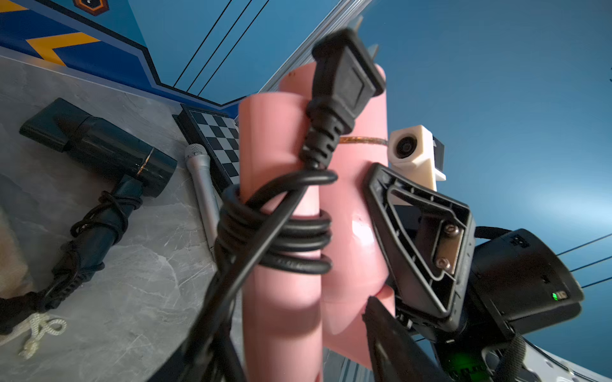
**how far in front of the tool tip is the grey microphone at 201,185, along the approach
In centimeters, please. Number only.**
31.6

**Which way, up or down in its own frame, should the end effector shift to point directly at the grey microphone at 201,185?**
down

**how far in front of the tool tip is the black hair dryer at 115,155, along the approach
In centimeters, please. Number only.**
21.7

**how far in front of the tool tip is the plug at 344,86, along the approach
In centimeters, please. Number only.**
1.9

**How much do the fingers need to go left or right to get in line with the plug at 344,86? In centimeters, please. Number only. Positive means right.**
+1.6

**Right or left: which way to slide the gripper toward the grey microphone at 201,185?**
left

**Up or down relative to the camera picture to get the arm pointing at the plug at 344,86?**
up

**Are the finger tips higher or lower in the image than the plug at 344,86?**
lower

